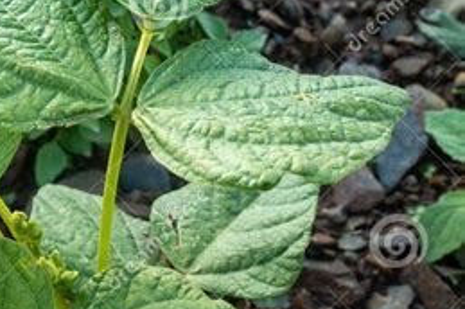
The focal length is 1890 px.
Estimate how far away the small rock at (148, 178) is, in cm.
77.4
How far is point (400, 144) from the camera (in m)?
0.775
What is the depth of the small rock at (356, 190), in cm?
76.4
